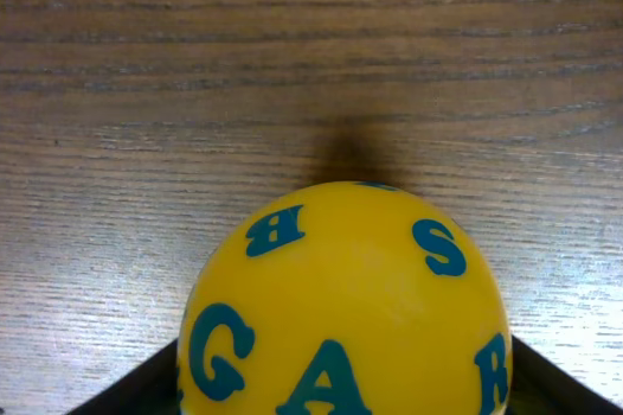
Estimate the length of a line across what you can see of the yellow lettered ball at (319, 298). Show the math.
Real span ≈ 5.9 cm
Edge pixels: (190, 298), (500, 298)
Span in pixels = 500 - 190 = 310 px
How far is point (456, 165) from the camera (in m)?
0.106
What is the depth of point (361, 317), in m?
0.063
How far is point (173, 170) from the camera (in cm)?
10.9
